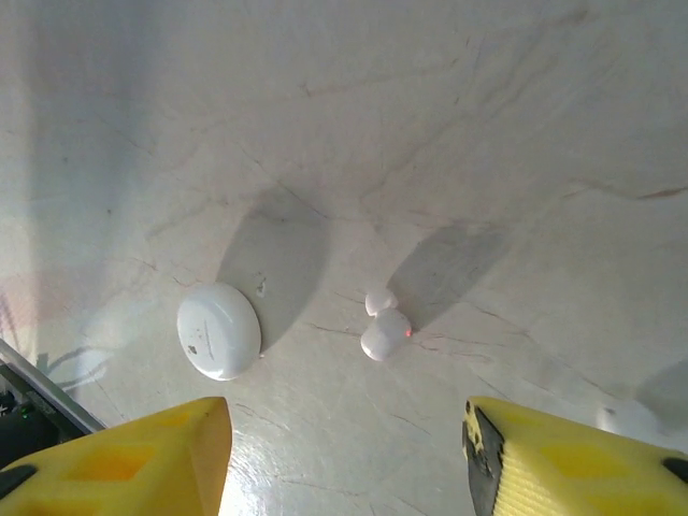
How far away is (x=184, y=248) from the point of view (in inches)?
9.22

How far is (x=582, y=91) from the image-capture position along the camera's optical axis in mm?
119

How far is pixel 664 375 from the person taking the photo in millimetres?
120

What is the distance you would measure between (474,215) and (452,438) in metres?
0.085

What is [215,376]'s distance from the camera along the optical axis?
208mm

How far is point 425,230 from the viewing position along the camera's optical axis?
15.3 cm

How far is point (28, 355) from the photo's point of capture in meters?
0.395

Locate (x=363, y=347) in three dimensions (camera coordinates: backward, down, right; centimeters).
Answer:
(-16.1, 3.4, 0.9)

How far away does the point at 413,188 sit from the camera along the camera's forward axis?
153 mm

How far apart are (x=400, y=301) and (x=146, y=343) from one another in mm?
188

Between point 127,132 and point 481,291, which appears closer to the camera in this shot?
point 481,291

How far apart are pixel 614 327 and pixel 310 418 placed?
0.135 meters

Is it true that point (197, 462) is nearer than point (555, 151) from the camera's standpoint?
Yes

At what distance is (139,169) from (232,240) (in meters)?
0.084

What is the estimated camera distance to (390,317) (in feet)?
0.513

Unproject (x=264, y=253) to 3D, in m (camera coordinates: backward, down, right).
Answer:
(-0.200, -0.003, -0.035)

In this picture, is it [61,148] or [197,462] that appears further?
[61,148]

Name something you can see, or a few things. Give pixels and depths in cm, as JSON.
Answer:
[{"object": "loose earbud", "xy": [383, 328], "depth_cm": 15.5}]
